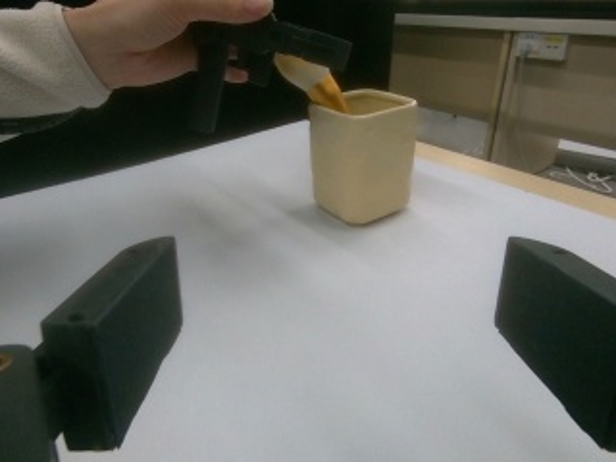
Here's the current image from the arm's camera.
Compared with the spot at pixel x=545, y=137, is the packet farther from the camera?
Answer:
Not visible
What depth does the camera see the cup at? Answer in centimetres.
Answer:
37.1
